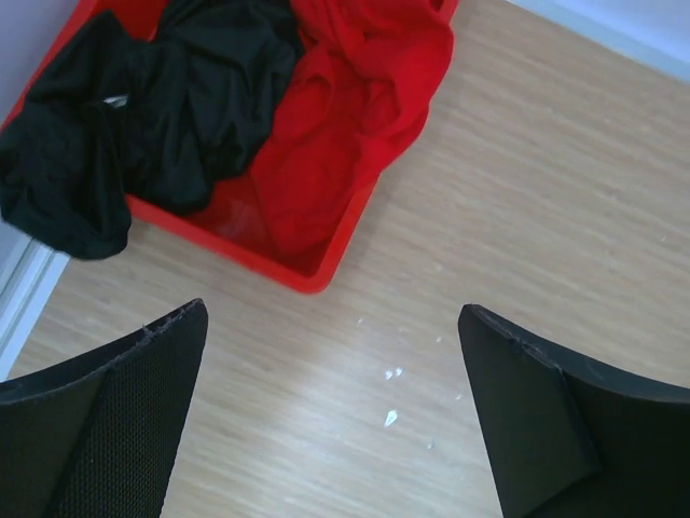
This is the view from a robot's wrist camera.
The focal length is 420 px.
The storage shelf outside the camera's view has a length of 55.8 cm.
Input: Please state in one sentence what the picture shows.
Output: The picture shows a red tray holding black and red fabric on a light wood-patterned surface, with two dark gripper fingers in the foreground.
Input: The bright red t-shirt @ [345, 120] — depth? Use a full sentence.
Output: The z-distance from the camera to the bright red t-shirt @ [345, 120] is 16.8 inches.
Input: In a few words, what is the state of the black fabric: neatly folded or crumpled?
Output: Loosely crumpled
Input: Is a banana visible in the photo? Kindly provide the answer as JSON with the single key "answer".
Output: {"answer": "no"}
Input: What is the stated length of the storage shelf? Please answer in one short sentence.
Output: The storage shelf is 55.8 cm long.
